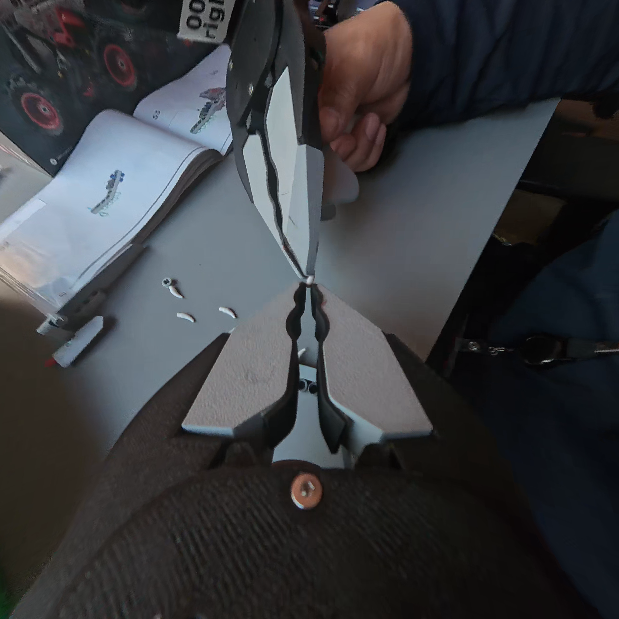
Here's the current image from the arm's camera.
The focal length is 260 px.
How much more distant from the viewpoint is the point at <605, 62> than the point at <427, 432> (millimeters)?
The point at <605, 62> is 162 mm farther back.

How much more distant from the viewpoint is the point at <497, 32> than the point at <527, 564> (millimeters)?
The point at <497, 32> is 147 mm farther back.

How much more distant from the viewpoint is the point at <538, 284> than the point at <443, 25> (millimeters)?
The point at <538, 284> is 76 mm farther back.

